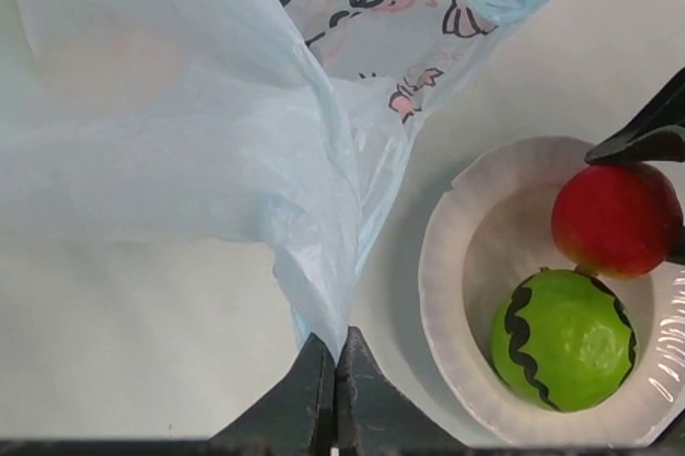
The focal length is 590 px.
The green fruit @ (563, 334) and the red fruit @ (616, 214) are 7.9 centimeters apart.
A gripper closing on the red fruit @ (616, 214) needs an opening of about 7.5 centimeters.
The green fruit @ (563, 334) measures 7.7 centimeters across.
